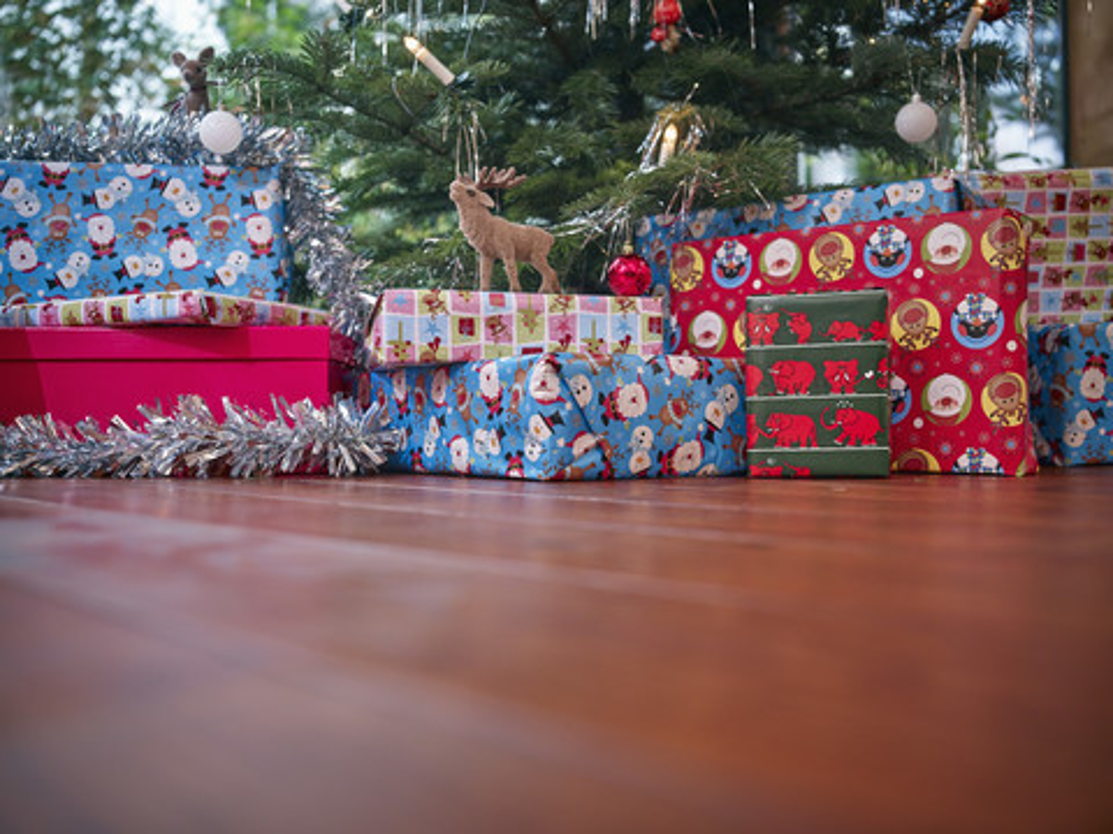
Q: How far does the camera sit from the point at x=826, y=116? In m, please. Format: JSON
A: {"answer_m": 1.74}
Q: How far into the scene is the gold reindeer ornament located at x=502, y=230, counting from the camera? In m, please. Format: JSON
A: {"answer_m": 1.45}
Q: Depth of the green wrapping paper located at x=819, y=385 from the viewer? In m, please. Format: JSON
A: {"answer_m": 1.29}
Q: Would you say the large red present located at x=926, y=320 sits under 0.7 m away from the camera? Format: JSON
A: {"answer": false}
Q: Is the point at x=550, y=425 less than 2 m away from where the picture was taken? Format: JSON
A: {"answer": true}
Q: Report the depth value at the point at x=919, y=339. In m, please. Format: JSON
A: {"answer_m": 1.34}
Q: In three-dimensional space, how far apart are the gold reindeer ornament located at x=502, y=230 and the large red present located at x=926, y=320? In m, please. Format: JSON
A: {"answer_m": 0.40}
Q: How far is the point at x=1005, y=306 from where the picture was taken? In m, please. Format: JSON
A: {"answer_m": 1.31}
